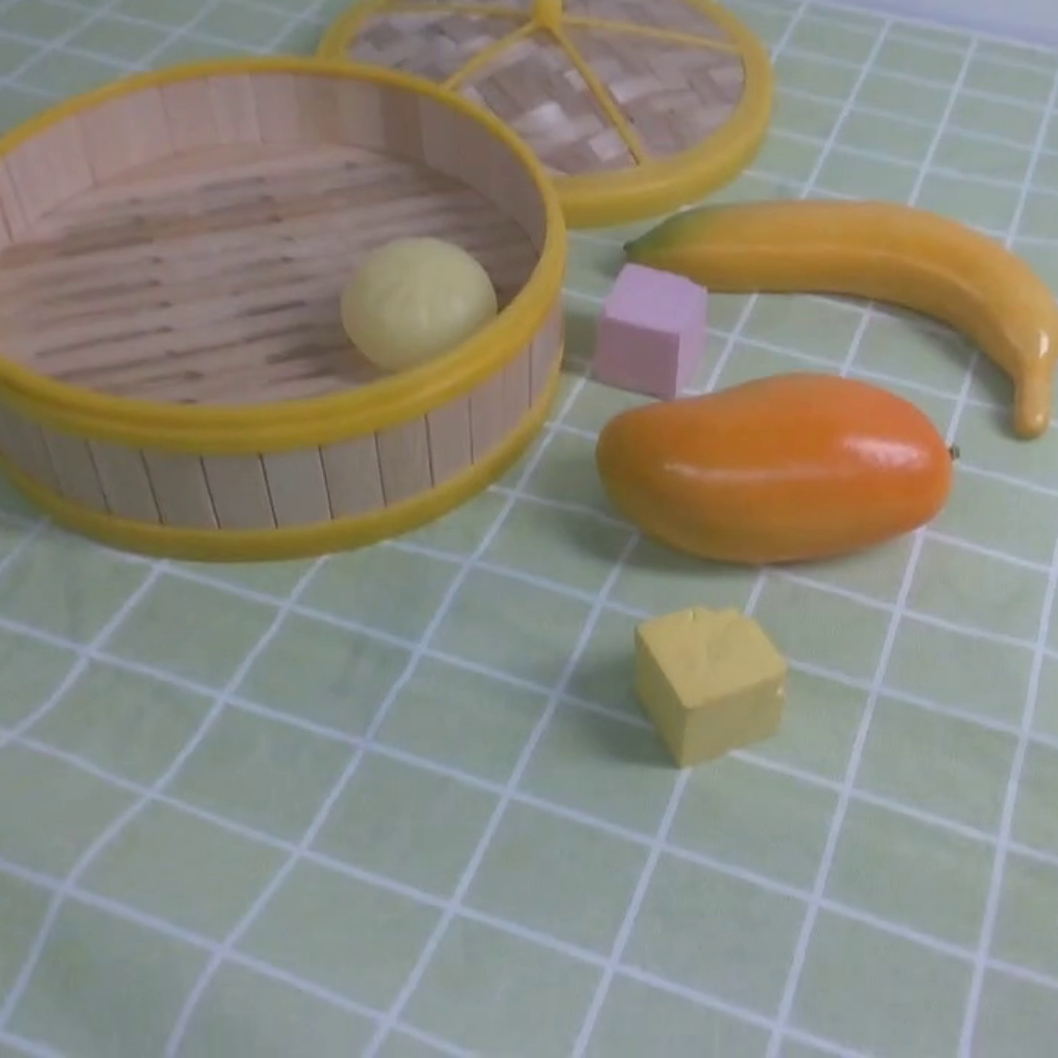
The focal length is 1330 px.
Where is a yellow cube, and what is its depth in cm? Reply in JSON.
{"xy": [707, 663], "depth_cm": 40.4}
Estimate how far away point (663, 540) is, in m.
0.47
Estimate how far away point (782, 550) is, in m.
0.46
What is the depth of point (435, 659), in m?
0.44
